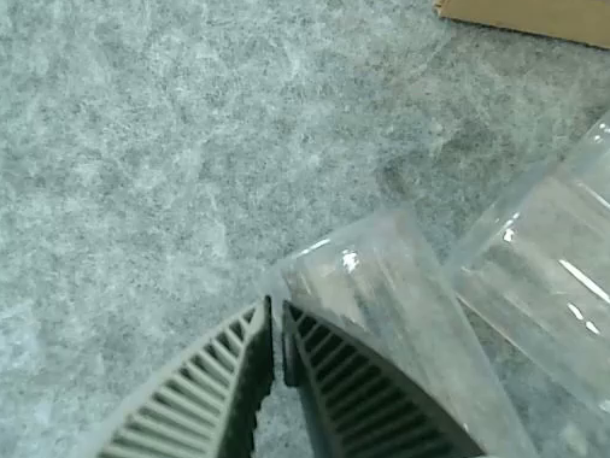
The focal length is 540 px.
estimated 3D distance, pixel <477, 430> to pixel <239, 248> - 7.9 cm
pixel <433, 186> camera depth - 15.2 cm
range to pixel <306, 260> - 14.9 cm
larger camera distance pixel <333, 31> or pixel <477, 430> - pixel <333, 31>
camera range to pixel <5, 191> - 15.8 cm
pixel <239, 248> camera depth - 15.0 cm
viewer distance to pixel <409, 181> - 15.3 cm
